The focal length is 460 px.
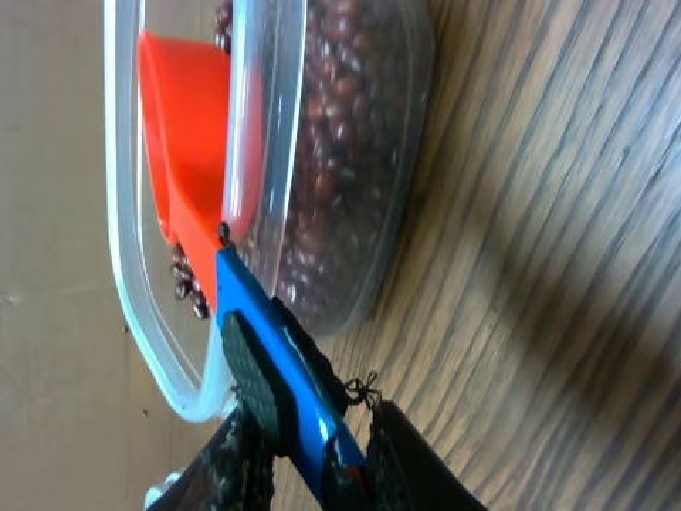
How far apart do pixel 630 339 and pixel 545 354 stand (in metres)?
0.02

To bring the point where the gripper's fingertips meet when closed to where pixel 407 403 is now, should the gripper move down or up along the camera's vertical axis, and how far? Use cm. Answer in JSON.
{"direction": "down", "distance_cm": 2.0}

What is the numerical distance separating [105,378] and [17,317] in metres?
0.13

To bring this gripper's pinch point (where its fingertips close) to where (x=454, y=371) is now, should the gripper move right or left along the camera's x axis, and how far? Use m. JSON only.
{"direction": "right", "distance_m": 0.040}

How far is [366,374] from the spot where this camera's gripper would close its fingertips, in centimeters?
9.2

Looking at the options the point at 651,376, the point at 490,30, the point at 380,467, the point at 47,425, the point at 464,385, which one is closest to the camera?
the point at 380,467

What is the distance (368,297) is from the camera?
16.5 centimetres

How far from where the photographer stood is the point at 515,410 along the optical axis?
13.5 centimetres

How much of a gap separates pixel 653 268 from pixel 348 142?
0.08 metres

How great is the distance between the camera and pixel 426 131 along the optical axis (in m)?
0.15

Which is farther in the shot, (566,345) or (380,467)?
(566,345)

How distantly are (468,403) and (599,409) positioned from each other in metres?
0.04

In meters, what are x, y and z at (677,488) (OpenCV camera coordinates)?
(0.076, 0.053, 0.106)

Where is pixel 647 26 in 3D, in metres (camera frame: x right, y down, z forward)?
(0.067, -0.050, 0.100)

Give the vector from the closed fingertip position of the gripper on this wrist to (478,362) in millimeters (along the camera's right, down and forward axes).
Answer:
(45, -1, 49)

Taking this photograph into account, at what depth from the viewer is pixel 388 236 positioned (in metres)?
0.15

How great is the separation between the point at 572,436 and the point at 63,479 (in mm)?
670

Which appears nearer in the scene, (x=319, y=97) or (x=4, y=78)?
(x=319, y=97)

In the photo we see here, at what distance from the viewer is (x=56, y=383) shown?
0.52 metres

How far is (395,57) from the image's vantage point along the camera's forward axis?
12.6 centimetres

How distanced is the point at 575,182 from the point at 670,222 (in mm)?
22

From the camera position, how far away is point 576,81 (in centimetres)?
11.3

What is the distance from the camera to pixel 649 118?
0.10 m

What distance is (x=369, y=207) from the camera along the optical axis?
0.462 feet

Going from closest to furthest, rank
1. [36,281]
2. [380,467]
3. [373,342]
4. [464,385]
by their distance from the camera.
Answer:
[380,467] → [464,385] → [373,342] → [36,281]

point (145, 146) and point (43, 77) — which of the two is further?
point (43, 77)

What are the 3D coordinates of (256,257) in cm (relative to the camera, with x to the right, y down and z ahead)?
(-1.9, 0.0, 10.5)
